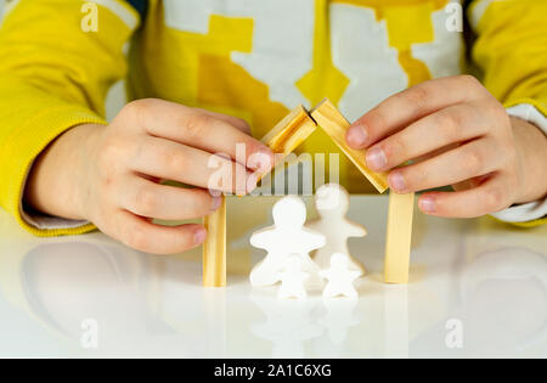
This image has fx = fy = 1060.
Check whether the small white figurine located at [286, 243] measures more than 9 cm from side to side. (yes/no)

No.

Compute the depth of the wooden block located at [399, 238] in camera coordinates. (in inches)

~27.5 in.

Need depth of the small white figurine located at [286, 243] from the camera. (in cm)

~67.7 cm.

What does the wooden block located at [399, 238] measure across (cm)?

~1.7 cm.

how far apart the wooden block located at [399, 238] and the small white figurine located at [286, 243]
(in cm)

~7.8 cm.

